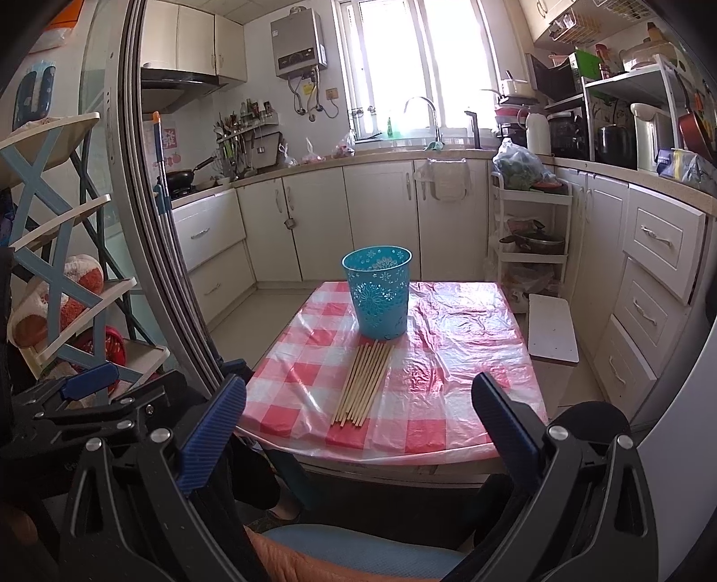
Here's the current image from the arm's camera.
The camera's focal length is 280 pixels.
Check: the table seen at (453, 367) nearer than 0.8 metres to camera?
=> Yes.
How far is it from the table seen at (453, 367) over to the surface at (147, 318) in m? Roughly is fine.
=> Looks like 0.7 metres.
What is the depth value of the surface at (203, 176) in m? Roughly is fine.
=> 1.8 metres.
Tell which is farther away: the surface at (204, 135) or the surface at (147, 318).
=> It would be the surface at (204, 135).
